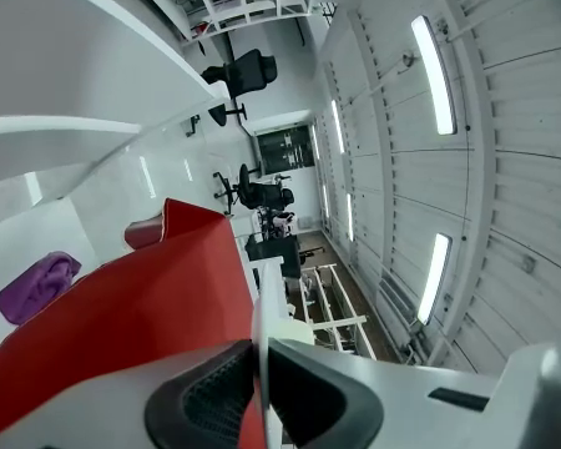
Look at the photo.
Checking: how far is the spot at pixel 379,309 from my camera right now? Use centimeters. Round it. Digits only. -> 288
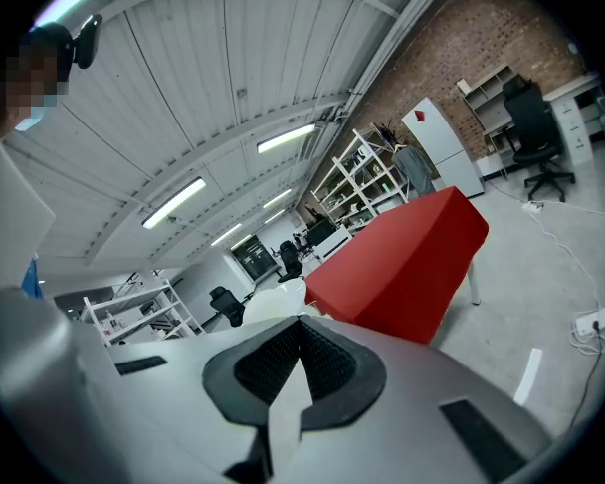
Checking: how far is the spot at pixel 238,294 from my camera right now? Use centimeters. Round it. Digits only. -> 396
